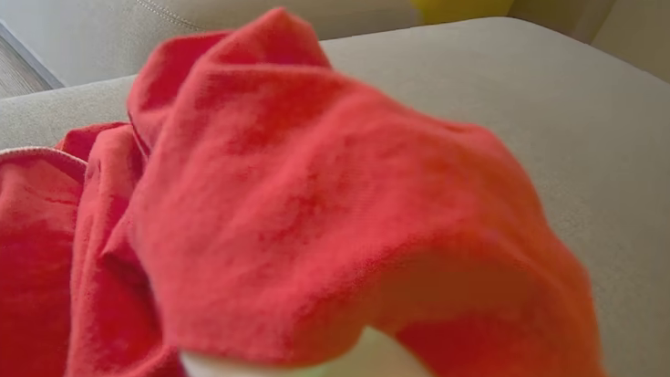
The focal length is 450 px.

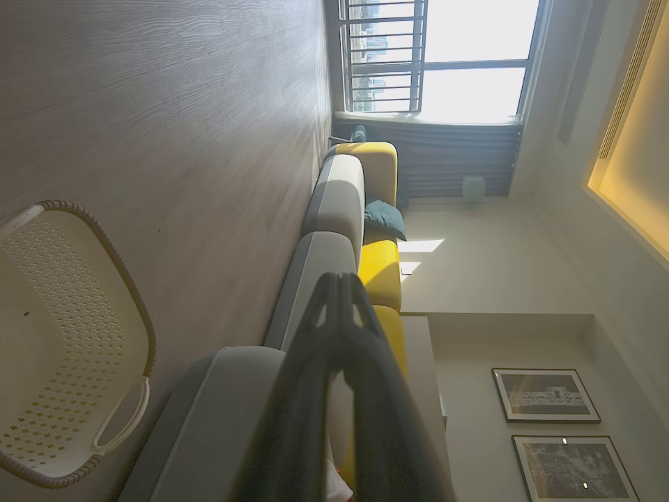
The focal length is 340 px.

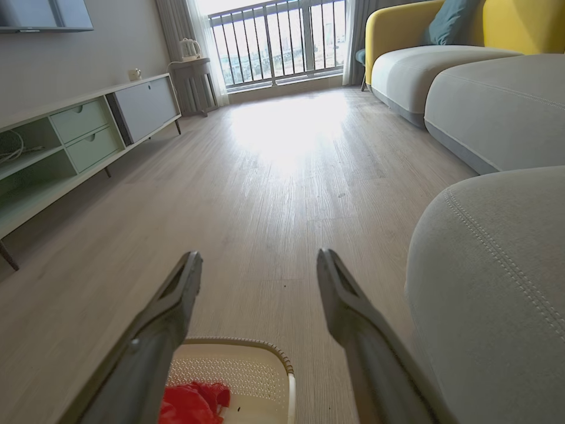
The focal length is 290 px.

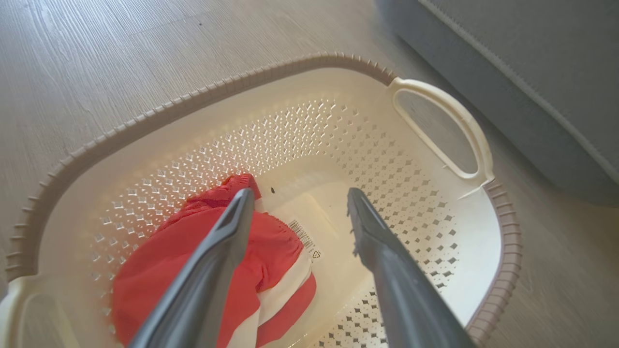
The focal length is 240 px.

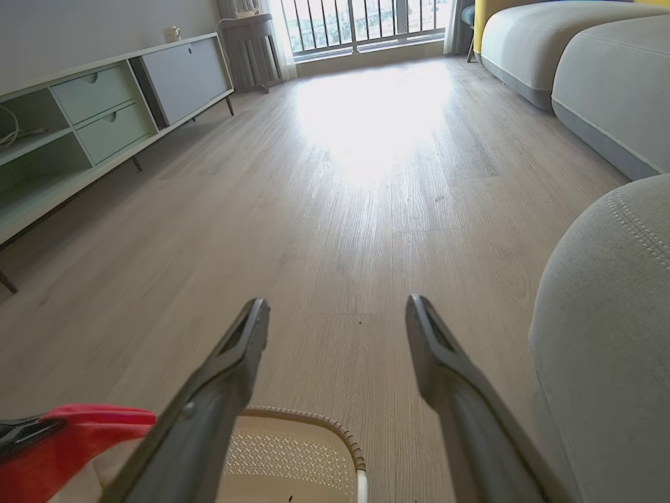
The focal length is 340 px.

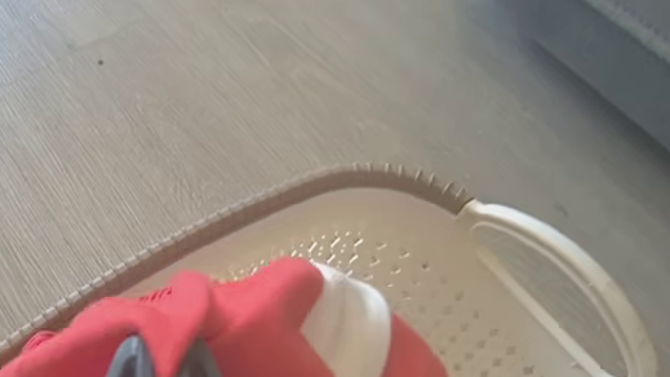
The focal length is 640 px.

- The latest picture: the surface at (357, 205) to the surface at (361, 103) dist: 23.8 centimetres
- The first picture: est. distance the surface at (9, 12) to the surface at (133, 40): 44.6 centimetres
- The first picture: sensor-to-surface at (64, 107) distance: 29.8 centimetres
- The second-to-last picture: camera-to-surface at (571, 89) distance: 110.6 centimetres
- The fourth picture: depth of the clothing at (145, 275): 16.9 centimetres
